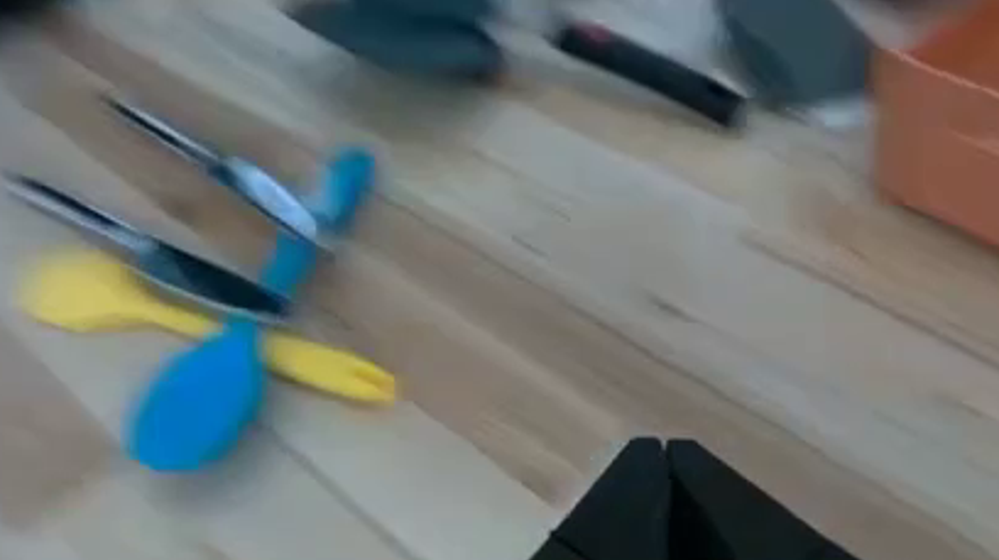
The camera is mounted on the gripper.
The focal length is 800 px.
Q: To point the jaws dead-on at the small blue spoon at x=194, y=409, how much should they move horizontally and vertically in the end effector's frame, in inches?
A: 6.3 inches left, then 2.9 inches down
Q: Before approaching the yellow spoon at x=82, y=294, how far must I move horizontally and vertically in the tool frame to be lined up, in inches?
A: 9.5 inches left, then 2.1 inches down
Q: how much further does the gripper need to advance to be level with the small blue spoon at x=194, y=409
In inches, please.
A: approximately 6.8 inches
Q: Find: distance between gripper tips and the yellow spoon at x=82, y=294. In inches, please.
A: approximately 13.7 inches
